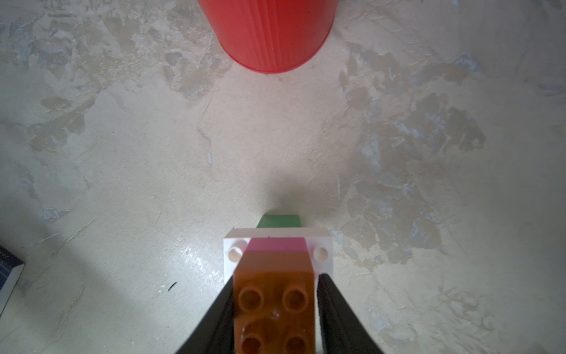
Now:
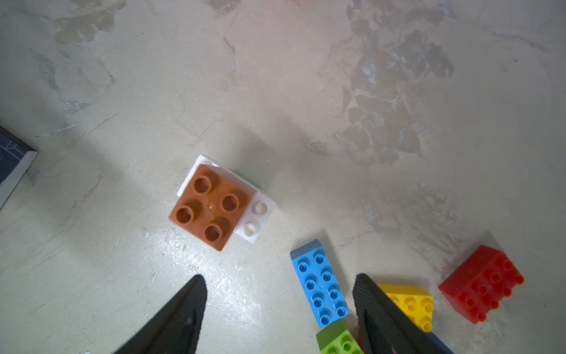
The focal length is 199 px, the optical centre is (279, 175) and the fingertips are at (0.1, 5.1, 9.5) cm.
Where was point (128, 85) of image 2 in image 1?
[103, 189]
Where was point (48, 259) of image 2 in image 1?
out of view
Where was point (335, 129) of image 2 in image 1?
[331, 224]
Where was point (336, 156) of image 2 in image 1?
[335, 257]
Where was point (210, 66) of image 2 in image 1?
[184, 161]
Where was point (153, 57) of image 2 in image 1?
[126, 157]
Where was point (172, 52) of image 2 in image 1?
[144, 149]
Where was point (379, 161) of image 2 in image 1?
[388, 260]
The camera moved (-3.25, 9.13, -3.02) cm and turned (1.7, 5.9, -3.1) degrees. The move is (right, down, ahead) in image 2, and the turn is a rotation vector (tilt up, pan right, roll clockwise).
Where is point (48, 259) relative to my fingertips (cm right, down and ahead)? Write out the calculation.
Same point in image 1: out of view, so can't triangulate
Estimated depth ≈ 19.2 cm
Right of the camera ≈ -22.4 cm
Down from the camera ≈ 7.6 cm
Offset = (right, down, depth) - fingertips = (-22.4, 7.6, 19.2) - (0.1, 5.1, 9.5) = (-22.5, 2.5, 9.7) cm
Would the fingertips close on that exact spot? no
